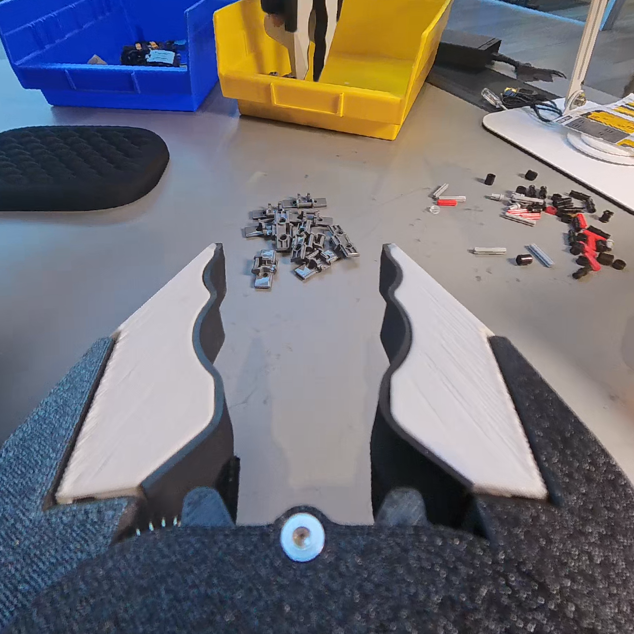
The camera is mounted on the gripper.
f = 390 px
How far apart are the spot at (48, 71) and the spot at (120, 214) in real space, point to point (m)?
0.237 metres

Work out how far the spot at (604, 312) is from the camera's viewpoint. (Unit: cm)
25.9 centimetres

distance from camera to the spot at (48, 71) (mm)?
395 millimetres

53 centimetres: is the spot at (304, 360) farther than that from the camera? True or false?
false

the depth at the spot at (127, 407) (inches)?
2.9 inches

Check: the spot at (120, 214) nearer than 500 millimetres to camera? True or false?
true

